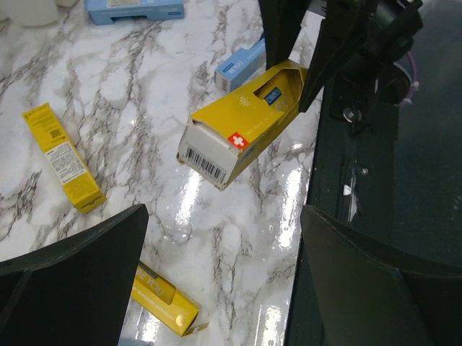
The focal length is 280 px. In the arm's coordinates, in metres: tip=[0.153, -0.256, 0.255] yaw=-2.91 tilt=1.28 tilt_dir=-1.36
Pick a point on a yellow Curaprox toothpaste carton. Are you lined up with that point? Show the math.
Yellow Curaprox toothpaste carton: pixel (81, 187)
Where the gripper would land if it went straight down: (219, 262)
Gap right in the picture ≈ -0.177 m
Gap up in the picture ≈ 0.086 m
Picture right, in the arm's axes = (cos(yaw), sin(yaw)) = (cos(-2.91), sin(-2.91)) = (-0.973, -0.230)
Picture up, in the arm's axes = (-sin(yaw), cos(yaw)) = (0.230, -0.973)
Move = gap right × picture right + gap up × picture up = -0.177 × (-0.973, -0.230) + 0.086 × (0.230, -0.973) = (0.192, -0.043) m
Goal = tip + move = (0.153, -0.256) + (0.192, -0.043) = (0.345, -0.299) m
Distance to move = √(0.192² + (-0.043)²) = 0.197 m
Lined up (within 0.02 m)? 0.197 ≥ 0.02, so no
